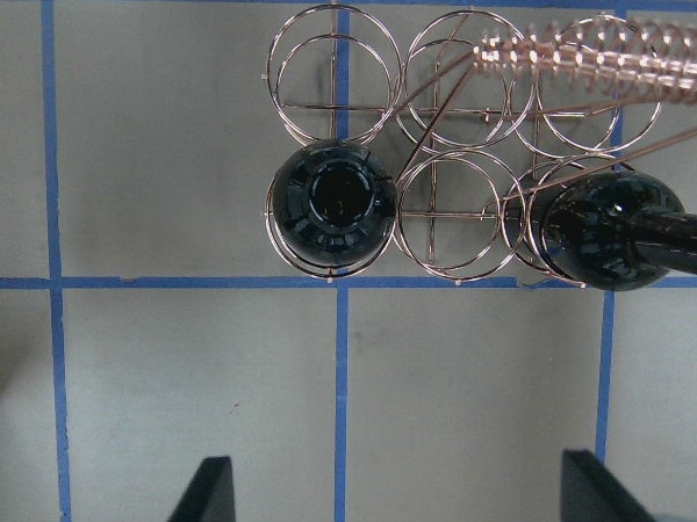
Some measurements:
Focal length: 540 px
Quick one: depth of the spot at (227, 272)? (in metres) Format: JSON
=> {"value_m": 0.466}
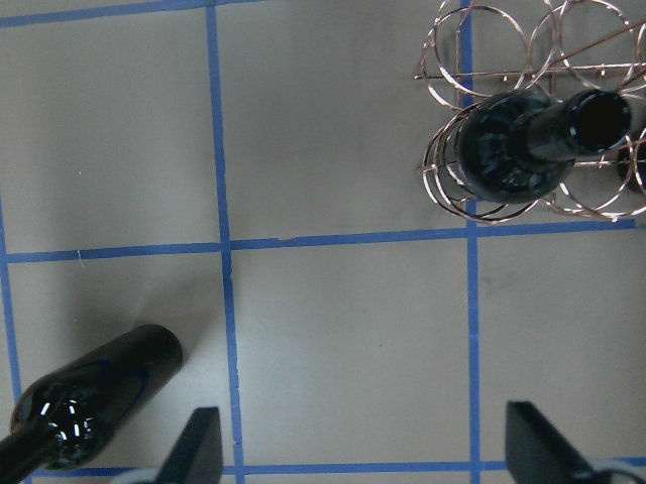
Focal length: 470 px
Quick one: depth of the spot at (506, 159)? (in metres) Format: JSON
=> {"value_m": 0.276}
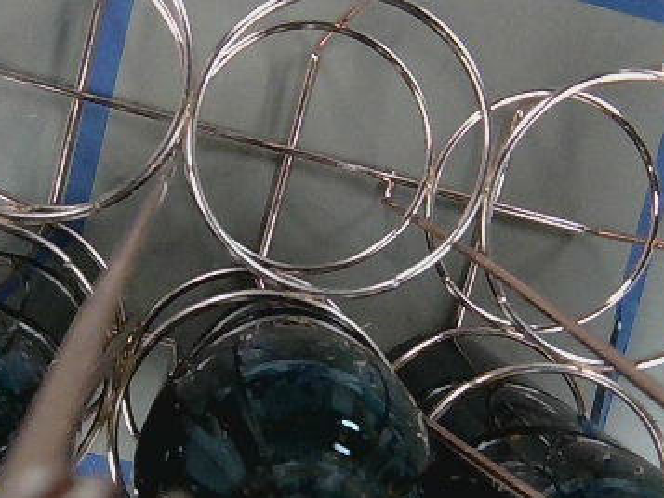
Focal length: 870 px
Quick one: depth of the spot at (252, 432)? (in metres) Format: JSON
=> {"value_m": 0.173}
